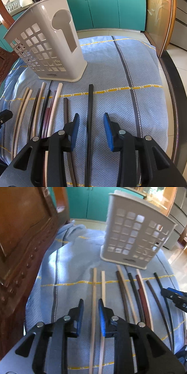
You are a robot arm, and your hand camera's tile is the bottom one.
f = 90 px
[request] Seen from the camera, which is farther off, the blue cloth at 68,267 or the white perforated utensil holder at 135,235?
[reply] blue cloth
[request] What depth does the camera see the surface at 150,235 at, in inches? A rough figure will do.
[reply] 5
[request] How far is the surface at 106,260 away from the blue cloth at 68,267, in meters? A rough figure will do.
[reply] 0.09
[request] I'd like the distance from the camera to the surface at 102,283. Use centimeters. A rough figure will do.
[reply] 17
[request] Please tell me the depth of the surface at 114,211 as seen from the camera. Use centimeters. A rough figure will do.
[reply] 11
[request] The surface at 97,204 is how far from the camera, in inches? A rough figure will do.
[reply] 39
